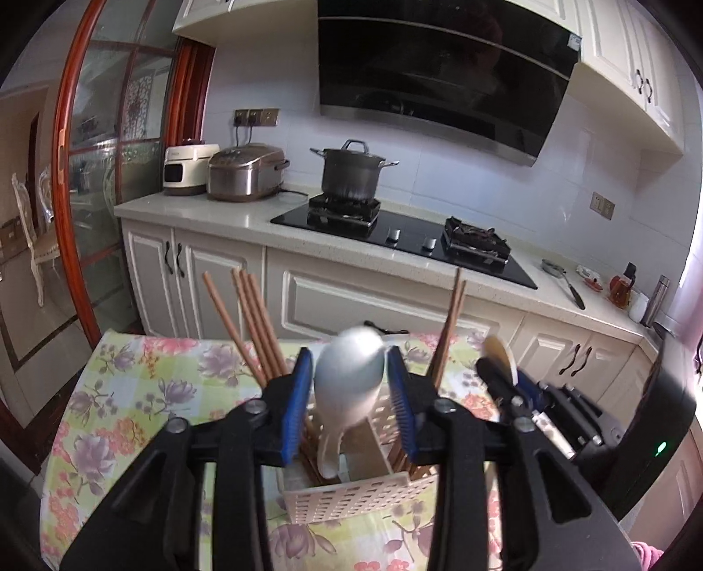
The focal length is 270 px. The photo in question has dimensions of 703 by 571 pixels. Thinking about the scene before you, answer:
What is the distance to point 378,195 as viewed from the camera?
45.02 inches

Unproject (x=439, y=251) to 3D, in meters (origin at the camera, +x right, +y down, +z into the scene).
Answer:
(0.251, -0.105, 0.735)

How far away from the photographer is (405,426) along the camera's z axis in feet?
0.253

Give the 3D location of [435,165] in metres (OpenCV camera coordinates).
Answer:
(0.360, -0.524, 1.027)

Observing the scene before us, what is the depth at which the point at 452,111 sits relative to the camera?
79.7 cm

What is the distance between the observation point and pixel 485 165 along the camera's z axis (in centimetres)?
97.1

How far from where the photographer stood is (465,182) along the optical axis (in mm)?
1026

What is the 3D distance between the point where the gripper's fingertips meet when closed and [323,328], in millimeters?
677

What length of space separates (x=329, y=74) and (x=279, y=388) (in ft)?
3.581

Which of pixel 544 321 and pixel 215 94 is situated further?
pixel 215 94

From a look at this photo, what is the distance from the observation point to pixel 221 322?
0.904m

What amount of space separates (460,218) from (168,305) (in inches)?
51.70

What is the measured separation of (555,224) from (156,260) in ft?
5.689

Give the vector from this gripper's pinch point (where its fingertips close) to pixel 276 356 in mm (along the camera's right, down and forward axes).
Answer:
(-52, 14, 54)

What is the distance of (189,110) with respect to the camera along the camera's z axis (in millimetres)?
1040

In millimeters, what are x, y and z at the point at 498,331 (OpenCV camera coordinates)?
(414, 118, 673)

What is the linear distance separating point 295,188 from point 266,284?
59.9cm

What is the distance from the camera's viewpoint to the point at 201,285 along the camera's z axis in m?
0.846

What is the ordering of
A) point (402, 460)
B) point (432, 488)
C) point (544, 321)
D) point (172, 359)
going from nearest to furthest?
point (402, 460) < point (432, 488) < point (172, 359) < point (544, 321)

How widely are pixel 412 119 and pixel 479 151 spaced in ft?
1.070

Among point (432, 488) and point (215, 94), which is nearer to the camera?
point (432, 488)

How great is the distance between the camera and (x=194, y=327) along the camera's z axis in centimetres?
96.0

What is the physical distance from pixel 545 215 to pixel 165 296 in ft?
5.598

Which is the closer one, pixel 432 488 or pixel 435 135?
pixel 432 488

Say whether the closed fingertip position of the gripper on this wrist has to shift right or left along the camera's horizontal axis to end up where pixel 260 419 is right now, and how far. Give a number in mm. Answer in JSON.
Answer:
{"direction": "left", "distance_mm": 26}

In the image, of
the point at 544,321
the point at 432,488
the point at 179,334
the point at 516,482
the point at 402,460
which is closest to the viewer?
the point at 516,482

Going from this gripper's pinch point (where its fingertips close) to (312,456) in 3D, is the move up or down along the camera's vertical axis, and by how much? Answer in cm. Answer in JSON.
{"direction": "down", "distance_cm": 10.1}
